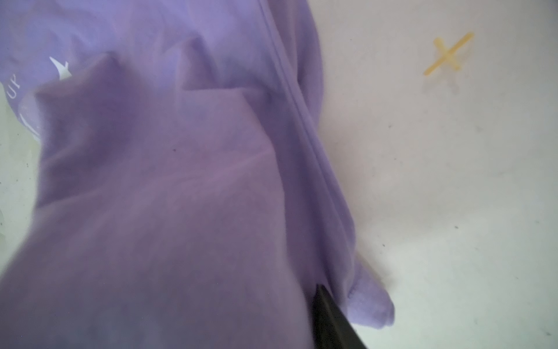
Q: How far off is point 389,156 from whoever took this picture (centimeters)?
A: 11.1
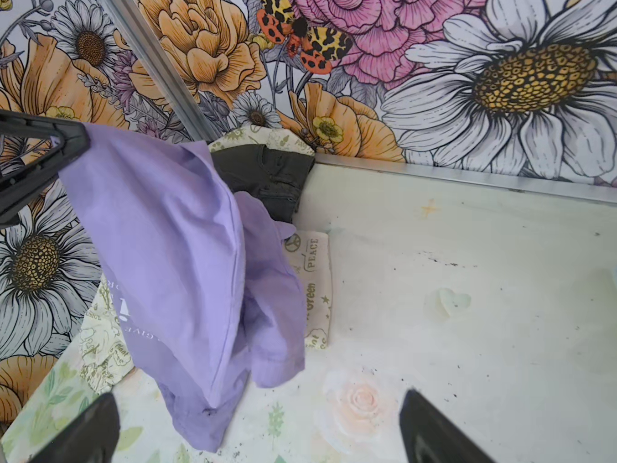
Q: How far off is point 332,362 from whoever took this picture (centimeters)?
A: 40.3
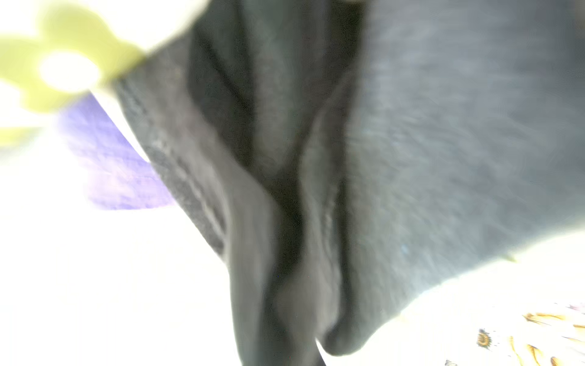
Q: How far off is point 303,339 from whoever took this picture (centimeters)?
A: 6.3
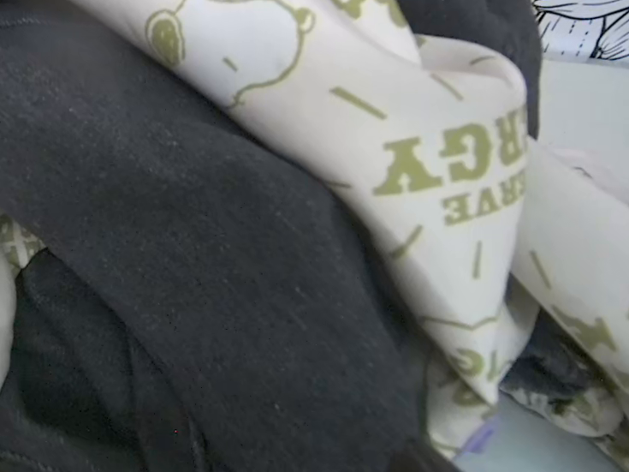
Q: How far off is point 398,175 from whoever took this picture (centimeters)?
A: 12.5
